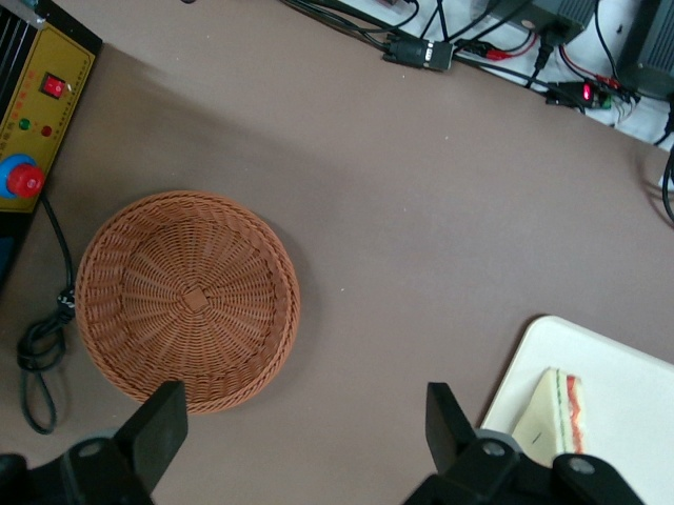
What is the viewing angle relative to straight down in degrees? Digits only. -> 3
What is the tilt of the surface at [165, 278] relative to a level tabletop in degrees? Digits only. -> 1
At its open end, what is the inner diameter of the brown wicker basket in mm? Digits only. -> 271
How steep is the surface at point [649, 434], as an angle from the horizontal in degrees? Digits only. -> 0
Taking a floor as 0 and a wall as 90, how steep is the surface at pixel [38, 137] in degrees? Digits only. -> 87
